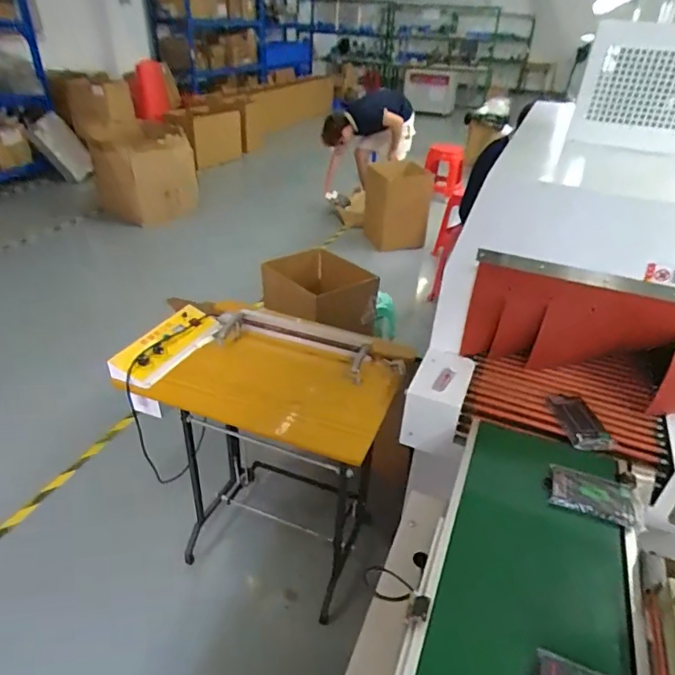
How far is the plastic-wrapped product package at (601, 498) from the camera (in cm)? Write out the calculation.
Endpoints: (546, 480), (644, 513)
True span ~ 18.5 cm
Span in pixels = sqrt((644 - 546)**2 + (513 - 480)**2) = 103 px
Focal length ~ 490 px
Depth = focal length * true span / span in pixels = 490 * 18.5 / 103 = 88.0 cm
